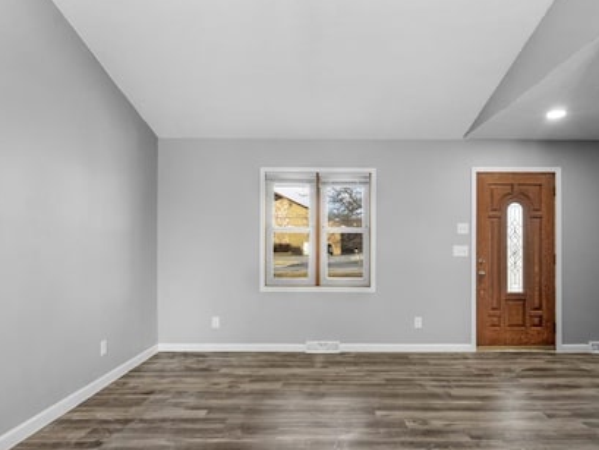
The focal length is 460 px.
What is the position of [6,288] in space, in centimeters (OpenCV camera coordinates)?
(-177, 39, 287)

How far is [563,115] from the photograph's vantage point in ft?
14.3

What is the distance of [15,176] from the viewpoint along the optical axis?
2984mm

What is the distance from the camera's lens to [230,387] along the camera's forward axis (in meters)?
3.99

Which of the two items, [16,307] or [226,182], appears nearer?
[16,307]

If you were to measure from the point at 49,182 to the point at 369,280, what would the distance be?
3492 millimetres

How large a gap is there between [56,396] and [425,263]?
3.88 metres

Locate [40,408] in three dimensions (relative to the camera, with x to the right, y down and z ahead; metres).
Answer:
(-1.74, 1.24, 3.13)

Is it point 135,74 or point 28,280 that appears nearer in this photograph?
point 28,280

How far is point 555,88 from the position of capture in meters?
3.62

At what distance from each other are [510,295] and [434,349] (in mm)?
1117

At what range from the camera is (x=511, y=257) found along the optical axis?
534 cm

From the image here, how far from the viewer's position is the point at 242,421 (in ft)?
10.4

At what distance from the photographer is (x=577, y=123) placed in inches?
183

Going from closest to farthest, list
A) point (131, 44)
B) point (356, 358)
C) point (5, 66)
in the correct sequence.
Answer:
point (5, 66), point (131, 44), point (356, 358)

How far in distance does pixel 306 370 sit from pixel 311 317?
3.07 feet

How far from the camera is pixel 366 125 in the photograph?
513 cm

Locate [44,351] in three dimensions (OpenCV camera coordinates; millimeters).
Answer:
(-1754, 877, 3227)

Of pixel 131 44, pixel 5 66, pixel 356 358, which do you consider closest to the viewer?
pixel 5 66

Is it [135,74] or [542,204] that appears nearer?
[135,74]

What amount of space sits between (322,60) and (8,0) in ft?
7.50

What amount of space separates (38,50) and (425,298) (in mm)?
4347

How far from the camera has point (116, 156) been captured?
177 inches
